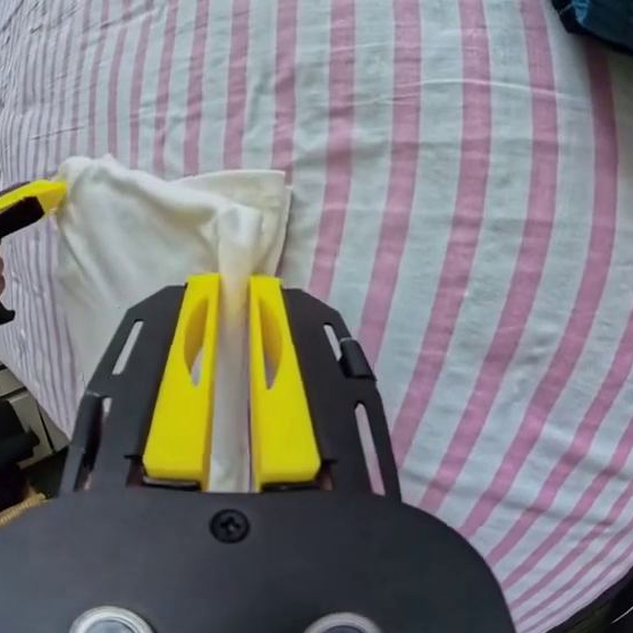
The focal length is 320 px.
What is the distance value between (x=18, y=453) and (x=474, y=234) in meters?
1.59

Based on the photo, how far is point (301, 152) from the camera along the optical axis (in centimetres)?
17.5

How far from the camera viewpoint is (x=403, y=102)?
147mm

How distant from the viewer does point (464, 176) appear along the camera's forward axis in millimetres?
147

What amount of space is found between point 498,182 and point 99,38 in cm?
38.1

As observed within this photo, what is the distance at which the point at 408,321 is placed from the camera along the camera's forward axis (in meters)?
0.18

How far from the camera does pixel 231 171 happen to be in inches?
7.08

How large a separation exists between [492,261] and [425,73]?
0.10 meters

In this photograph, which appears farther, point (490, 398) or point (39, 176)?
point (39, 176)

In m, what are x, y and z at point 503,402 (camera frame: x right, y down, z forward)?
(0.109, 0.050, 0.169)

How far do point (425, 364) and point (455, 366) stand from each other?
0.056ft

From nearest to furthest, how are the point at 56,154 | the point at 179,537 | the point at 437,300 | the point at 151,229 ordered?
the point at 179,537
the point at 437,300
the point at 151,229
the point at 56,154

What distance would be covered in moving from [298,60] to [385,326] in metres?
0.17

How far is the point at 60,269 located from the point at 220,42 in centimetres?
28.1

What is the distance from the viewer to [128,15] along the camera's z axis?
0.18 meters

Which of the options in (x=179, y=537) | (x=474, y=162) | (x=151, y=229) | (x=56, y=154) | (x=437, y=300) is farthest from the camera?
(x=56, y=154)

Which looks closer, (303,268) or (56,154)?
(303,268)

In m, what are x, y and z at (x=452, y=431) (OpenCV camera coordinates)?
(0.085, 0.069, 0.184)

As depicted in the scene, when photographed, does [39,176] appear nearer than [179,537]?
No

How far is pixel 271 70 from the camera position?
0.530 ft

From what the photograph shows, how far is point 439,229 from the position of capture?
0.16 metres

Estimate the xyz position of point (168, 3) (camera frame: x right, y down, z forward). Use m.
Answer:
(-0.106, -0.262, 0.163)

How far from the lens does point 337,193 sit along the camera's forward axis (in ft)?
0.58
